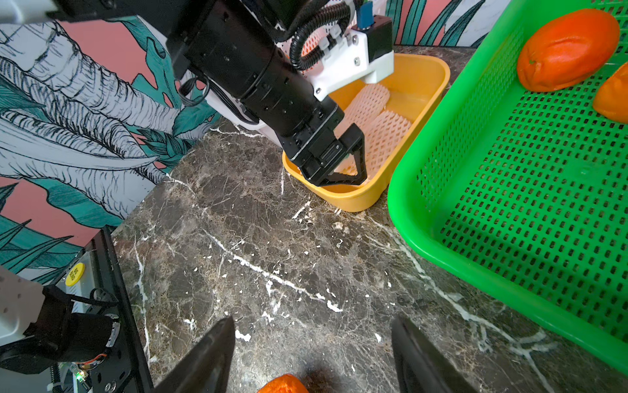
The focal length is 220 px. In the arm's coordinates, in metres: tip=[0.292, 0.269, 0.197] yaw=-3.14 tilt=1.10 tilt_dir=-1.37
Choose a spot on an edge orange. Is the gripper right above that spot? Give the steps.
Edge orange: at (567, 51)
Going straight down, the gripper lands at: (373, 351)
Offset right in the picture ≈ 0.258 m
Offset up in the picture ≈ 0.254 m
Picture right, in the arm's axes = (cos(yaw), sin(yaw)) = (cos(-3.14), sin(-3.14)) = (-1.000, -0.002)
Picture up, in the arm's axes = (-sin(yaw), cos(yaw)) = (0.002, -1.000)
Move = offset right × picture right + offset up × picture up = 0.258 × (-1.000, -0.002) + 0.254 × (0.002, -1.000) = (-0.257, -0.255) m
Goal = tip + move = (0.292, 0.269) + (-0.257, -0.255) = (0.035, 0.014) m
Distance to move = √((-0.257)² + (-0.255)²) = 0.362 m
Lined up (within 0.02 m)? 0.362 ≥ 0.02, so no
